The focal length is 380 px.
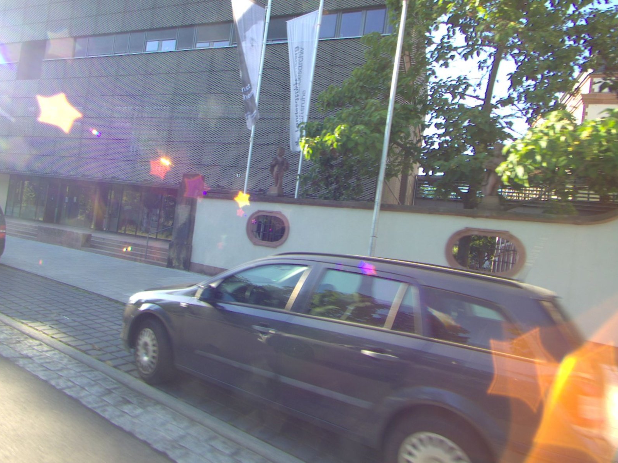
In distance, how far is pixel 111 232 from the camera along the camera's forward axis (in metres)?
20.5

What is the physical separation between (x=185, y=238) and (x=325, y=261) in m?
5.00

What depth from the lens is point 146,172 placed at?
1902cm

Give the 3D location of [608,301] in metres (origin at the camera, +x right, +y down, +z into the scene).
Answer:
(5.30, 1.21, 7.04)

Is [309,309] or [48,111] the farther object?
[48,111]

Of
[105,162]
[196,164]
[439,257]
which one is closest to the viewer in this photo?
[439,257]

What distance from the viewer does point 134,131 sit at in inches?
765

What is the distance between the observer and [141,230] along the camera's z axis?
66.6 ft

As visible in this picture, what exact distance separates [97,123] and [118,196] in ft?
13.0

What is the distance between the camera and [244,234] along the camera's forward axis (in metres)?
11.1

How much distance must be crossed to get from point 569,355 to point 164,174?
18821mm

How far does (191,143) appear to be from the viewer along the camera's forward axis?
2137 cm

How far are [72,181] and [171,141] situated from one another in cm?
879

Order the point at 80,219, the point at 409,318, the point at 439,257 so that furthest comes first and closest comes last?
the point at 80,219 → the point at 439,257 → the point at 409,318

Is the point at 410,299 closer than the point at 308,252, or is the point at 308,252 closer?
the point at 410,299

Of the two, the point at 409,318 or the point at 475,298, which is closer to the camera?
the point at 475,298

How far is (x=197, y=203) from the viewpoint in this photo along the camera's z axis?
475 inches

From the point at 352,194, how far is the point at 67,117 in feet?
59.2

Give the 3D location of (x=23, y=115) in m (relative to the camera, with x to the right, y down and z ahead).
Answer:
(-17.24, -6.73, 22.26)

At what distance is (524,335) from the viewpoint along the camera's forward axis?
7.87ft

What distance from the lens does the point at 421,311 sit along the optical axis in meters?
2.64

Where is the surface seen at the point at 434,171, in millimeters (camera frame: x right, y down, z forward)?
(2864, -1318, 8944)

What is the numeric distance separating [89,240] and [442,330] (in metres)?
15.1
